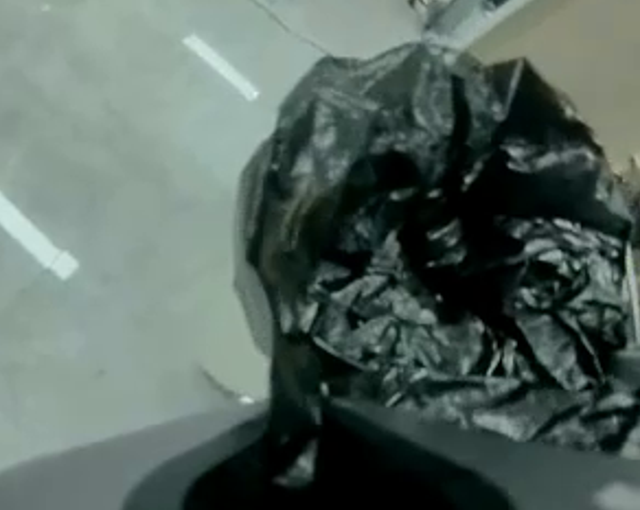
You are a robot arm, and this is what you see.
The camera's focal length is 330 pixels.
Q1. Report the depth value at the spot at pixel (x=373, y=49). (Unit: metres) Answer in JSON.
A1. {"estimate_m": 1.074}

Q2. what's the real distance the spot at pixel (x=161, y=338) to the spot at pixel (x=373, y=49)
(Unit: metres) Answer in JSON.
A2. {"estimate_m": 1.155}

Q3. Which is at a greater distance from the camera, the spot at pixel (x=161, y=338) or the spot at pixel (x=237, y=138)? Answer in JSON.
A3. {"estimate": "spot at pixel (x=237, y=138)"}

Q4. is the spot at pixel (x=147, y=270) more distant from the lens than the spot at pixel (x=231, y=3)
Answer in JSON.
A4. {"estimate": false}

